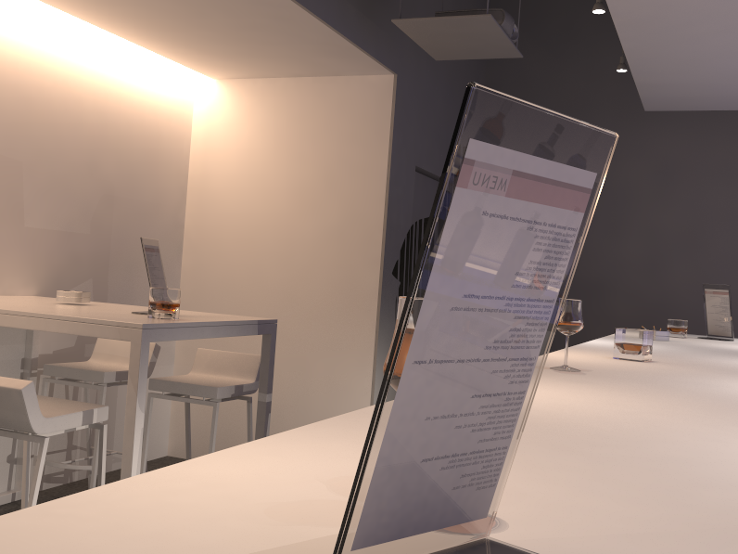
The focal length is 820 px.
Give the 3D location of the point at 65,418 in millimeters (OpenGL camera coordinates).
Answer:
(-1099, -510, -3009)

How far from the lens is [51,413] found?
9.89 feet

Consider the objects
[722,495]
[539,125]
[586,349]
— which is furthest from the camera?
[586,349]

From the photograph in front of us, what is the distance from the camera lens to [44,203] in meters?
4.53

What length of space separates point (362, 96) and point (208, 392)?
7.38ft

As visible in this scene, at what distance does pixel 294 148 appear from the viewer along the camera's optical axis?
17.7 feet

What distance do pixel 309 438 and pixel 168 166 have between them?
15.5 feet

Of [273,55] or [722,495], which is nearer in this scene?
[722,495]

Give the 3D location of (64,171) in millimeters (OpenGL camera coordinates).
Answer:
(-1708, 593, -4653)

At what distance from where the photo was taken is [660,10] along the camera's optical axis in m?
3.63

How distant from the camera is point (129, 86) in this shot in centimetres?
510

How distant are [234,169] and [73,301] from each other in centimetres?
191

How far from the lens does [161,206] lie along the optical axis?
18.0 ft

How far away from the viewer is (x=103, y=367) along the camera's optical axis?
441cm

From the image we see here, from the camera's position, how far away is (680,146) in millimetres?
6344

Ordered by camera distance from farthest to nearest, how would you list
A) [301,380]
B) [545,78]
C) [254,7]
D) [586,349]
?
1. [545,78]
2. [301,380]
3. [254,7]
4. [586,349]

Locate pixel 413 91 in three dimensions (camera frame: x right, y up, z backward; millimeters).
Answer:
(291, 1222, -5407)

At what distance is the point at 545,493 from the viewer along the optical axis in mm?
859

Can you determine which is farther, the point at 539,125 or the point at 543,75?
the point at 543,75

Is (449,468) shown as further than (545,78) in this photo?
No

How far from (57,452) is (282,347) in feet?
4.83

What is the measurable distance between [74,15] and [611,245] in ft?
13.9

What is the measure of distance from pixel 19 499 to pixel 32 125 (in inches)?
78.6
